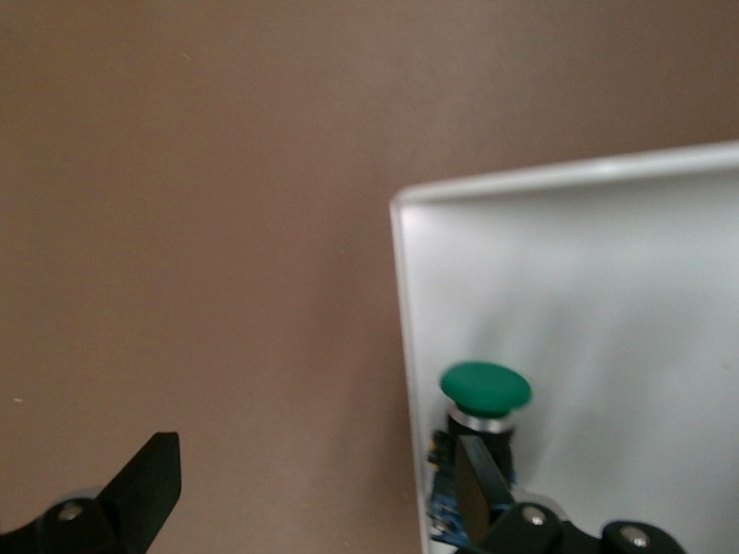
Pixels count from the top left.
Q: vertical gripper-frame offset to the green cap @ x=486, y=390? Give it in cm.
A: 0.7 centimeters up
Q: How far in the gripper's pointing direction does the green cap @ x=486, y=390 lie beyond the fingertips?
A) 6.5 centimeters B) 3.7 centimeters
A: B
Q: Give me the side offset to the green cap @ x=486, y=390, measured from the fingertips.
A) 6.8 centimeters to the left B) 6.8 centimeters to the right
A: B
